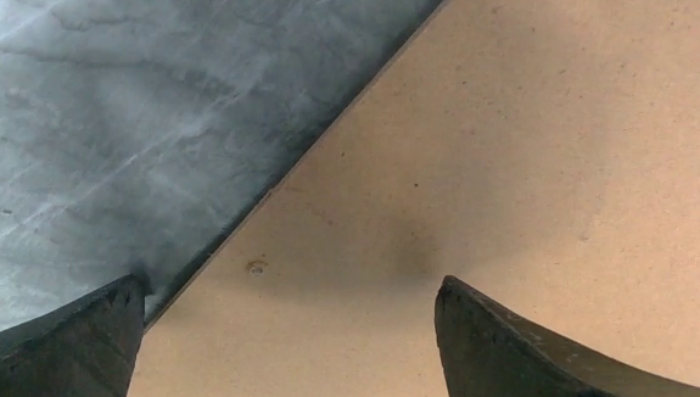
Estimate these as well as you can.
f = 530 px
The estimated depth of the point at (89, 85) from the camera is 108 millimetres.
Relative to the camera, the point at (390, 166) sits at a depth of 132 millimetres.
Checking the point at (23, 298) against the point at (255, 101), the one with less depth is the point at (255, 101).
